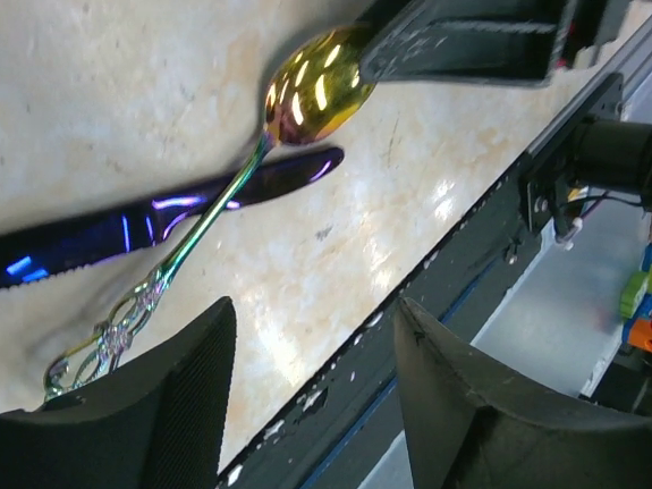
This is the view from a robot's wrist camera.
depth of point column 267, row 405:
27 cm
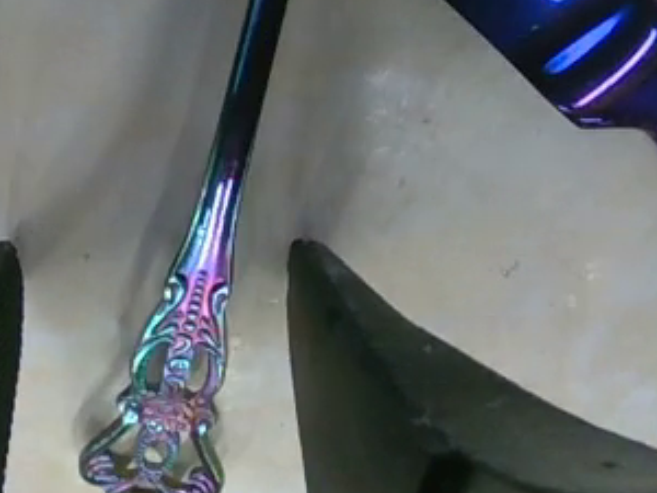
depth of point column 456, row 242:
16 cm
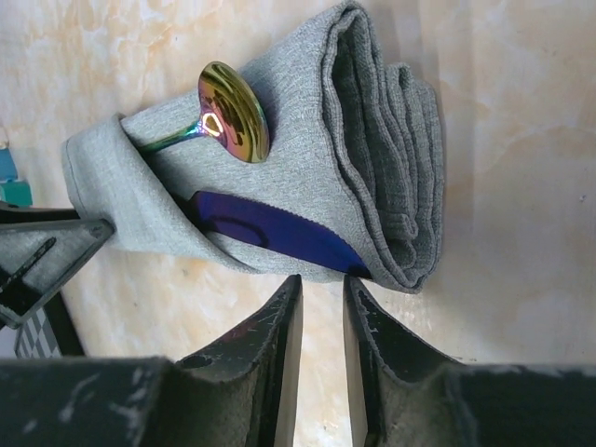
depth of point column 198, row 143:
20 cm
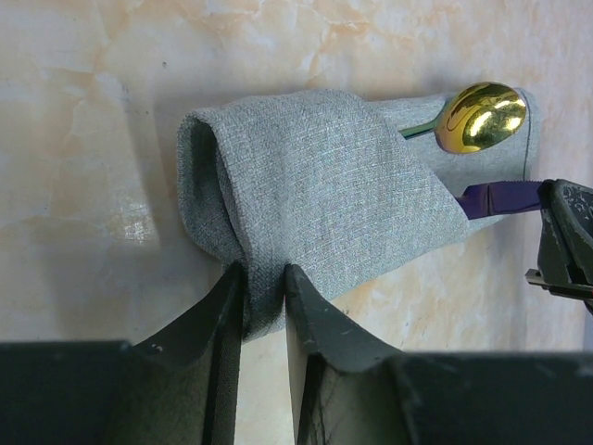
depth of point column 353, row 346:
8 cm
